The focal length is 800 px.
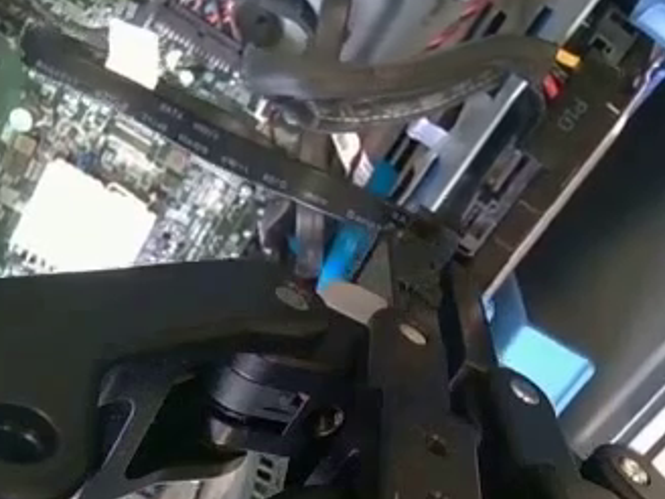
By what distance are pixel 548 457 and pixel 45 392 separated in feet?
0.21

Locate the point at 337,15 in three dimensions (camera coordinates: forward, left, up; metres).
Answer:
(0.214, -0.002, 0.060)

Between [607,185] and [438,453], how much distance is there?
0.20 m

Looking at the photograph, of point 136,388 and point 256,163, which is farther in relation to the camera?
point 256,163

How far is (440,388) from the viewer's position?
10.3 centimetres

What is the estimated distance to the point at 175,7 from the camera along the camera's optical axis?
11.44 inches

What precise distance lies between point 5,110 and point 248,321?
0.25m

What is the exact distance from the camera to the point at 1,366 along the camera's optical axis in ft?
0.25

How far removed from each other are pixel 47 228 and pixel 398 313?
9.33 inches

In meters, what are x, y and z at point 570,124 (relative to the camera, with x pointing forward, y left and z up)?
(0.160, -0.048, 0.025)

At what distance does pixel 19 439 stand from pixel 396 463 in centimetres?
3.7

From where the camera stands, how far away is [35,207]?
1.049 feet

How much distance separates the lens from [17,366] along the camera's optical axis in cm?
7.7

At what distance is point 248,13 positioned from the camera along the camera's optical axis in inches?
11.47

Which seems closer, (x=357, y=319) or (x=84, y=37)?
(x=357, y=319)

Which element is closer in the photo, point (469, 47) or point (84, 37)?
point (469, 47)

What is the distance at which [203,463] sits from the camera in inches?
4.02

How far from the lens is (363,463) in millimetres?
88

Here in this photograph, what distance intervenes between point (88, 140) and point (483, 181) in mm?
188

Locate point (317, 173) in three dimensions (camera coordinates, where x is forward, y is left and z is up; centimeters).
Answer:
(15.4, 0.3, 1.4)

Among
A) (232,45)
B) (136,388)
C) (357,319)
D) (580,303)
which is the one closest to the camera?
(136,388)

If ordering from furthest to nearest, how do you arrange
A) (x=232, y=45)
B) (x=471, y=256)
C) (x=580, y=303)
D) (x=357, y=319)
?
1. (x=232, y=45)
2. (x=580, y=303)
3. (x=471, y=256)
4. (x=357, y=319)

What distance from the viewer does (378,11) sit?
30.2 centimetres
